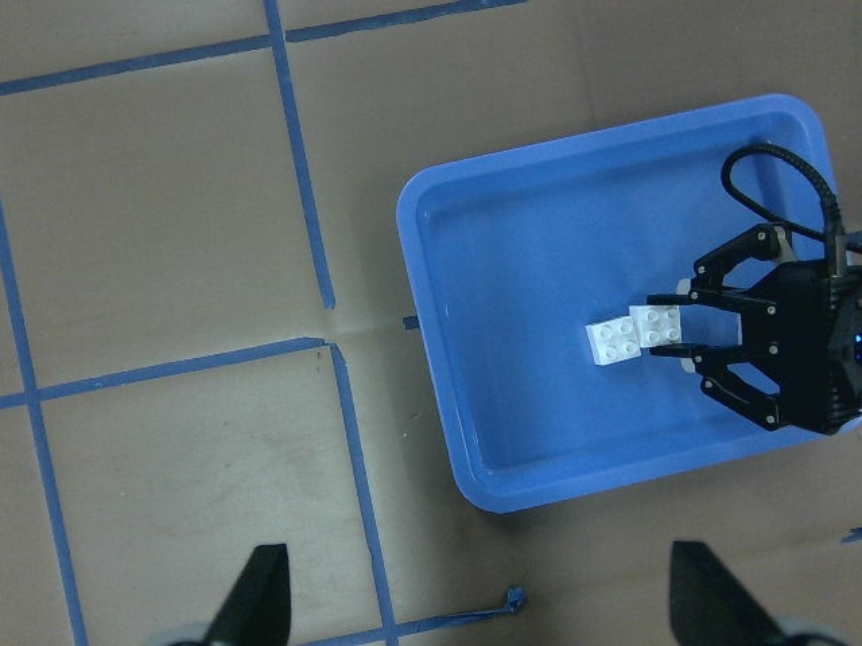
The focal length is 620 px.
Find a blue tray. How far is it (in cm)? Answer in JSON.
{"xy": [531, 242], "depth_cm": 49.9}
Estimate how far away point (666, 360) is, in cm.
50.3
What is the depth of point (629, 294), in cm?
50.2
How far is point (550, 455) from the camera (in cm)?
50.0
